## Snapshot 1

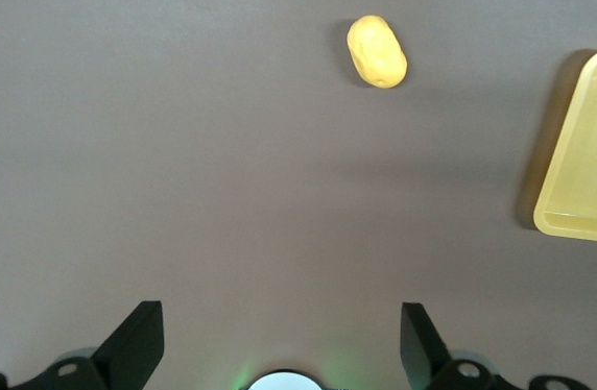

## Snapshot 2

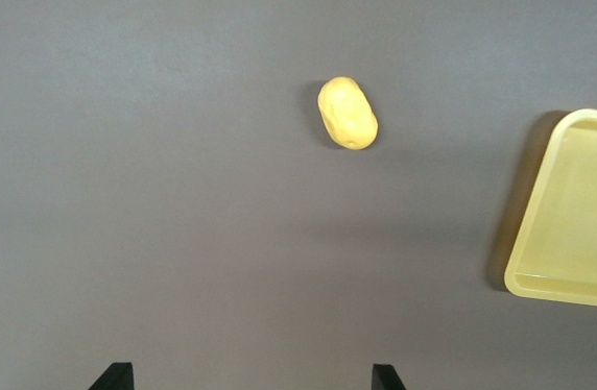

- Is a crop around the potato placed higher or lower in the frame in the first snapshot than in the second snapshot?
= higher
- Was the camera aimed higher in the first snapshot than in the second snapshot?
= no
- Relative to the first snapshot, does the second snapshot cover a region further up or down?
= up
